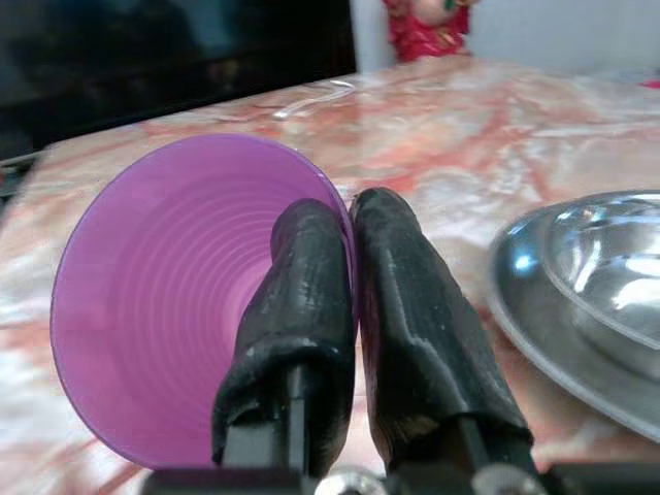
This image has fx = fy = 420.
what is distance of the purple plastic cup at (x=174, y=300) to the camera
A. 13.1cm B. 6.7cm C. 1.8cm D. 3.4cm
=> A. 13.1cm
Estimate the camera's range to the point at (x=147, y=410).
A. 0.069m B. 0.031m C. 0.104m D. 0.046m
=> C. 0.104m
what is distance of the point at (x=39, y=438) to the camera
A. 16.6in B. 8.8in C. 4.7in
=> B. 8.8in
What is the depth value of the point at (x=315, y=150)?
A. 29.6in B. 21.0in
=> B. 21.0in
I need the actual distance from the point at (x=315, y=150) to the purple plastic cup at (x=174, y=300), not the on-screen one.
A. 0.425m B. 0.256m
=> A. 0.425m
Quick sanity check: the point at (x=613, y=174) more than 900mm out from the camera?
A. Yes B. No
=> B. No
